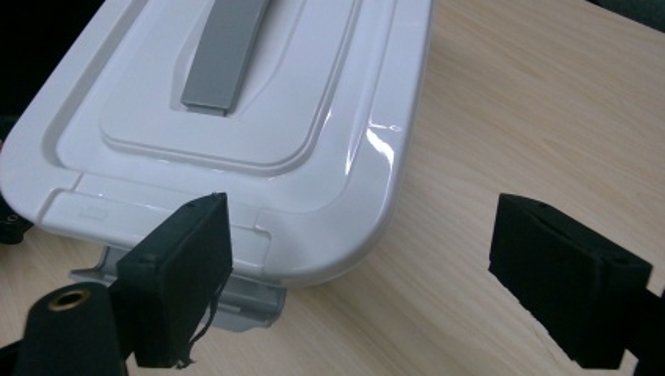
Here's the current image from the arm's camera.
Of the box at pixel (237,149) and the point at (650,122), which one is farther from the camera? the point at (650,122)
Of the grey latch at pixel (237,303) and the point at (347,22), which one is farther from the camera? the point at (347,22)
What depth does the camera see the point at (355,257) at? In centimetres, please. 12.2 centimetres
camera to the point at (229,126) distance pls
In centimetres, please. 14.9 centimetres
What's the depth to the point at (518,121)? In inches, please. 11.2 inches
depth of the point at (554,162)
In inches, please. 10.4 inches
